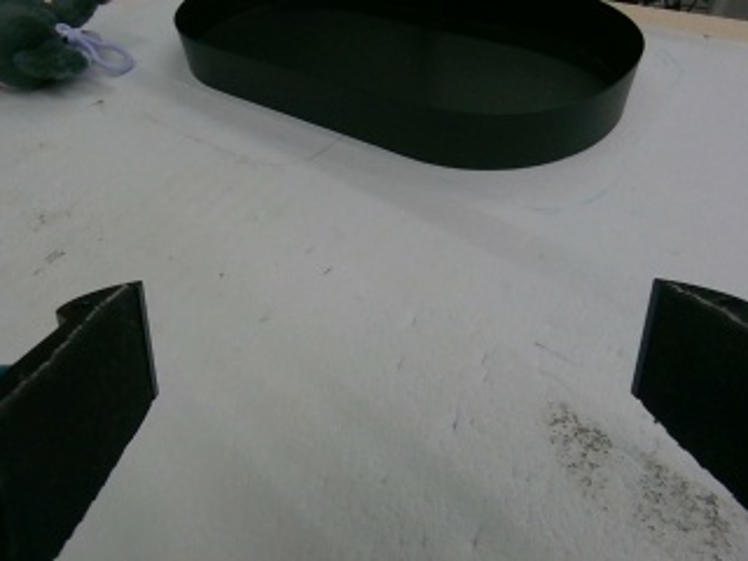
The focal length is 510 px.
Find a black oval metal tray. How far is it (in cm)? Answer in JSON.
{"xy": [545, 134], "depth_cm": 22.8}
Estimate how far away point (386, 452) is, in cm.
15.5
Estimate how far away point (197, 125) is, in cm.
29.8
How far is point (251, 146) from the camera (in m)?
0.277
